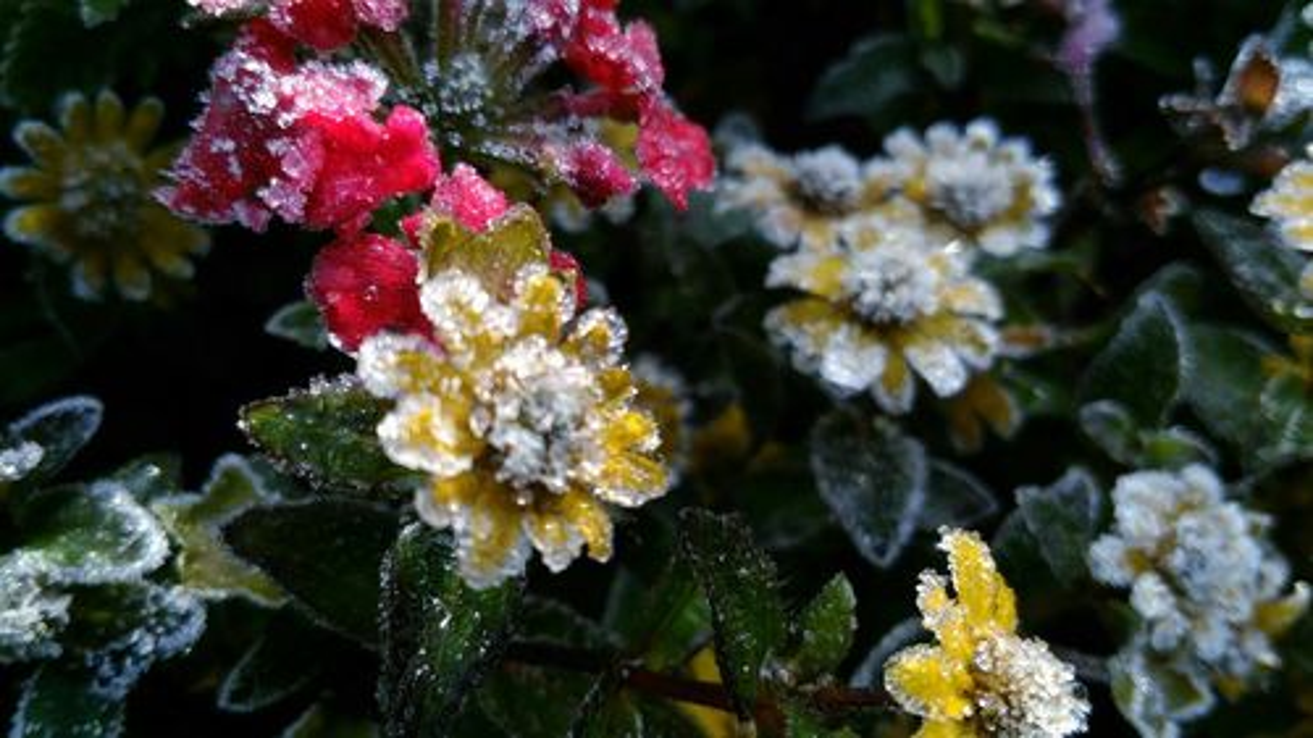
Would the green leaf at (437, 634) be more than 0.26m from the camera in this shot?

no

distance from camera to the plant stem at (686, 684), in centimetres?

18.7cm

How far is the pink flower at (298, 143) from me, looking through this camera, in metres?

0.167m

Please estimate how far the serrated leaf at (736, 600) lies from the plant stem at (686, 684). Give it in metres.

0.012m

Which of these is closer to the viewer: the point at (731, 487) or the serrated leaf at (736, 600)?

the serrated leaf at (736, 600)

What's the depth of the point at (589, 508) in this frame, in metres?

0.161m

